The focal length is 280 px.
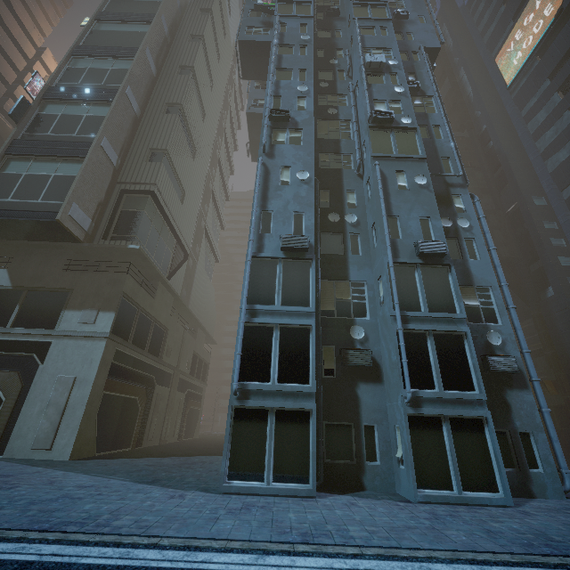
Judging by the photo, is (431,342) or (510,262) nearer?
(431,342)

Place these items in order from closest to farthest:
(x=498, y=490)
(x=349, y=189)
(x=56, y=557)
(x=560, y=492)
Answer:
(x=56, y=557) < (x=498, y=490) < (x=560, y=492) < (x=349, y=189)

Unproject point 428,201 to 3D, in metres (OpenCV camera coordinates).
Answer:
(7.07, -4.09, 14.01)

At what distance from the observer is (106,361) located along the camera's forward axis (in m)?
16.3

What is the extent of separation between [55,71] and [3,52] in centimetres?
2639

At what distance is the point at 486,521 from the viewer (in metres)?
7.24

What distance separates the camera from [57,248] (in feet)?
62.0

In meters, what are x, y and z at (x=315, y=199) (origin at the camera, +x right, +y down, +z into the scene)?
(1.72, -4.81, 15.95)

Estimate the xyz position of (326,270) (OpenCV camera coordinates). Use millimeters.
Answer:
(2030, -720, 13969)

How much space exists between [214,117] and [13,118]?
72.1 feet

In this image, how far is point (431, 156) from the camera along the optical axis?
57.6ft

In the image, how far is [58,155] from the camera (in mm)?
18797

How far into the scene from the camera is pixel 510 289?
87.7ft

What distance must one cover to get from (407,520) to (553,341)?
25.7 metres

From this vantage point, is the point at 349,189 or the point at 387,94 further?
the point at 387,94

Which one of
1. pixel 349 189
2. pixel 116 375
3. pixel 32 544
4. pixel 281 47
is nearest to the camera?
pixel 32 544

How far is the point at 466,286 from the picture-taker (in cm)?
1377

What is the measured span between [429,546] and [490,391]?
827cm

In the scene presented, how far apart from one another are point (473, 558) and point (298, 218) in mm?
12062

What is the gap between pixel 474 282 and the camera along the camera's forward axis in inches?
542

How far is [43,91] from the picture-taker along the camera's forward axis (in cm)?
2158

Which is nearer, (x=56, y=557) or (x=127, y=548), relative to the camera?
(x=56, y=557)

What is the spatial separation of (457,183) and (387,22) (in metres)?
15.1
